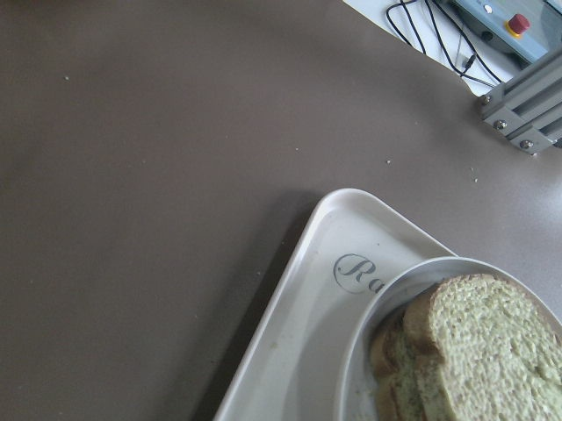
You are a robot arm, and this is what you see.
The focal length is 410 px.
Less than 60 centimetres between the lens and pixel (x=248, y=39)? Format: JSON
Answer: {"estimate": true}
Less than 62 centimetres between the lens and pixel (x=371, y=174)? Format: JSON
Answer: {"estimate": true}
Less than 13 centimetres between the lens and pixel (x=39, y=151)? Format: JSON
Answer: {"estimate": false}
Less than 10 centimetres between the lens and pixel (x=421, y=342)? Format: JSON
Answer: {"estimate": false}
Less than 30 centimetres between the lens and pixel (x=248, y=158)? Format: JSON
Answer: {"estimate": true}
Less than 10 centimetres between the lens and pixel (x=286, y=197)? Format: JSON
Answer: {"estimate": false}
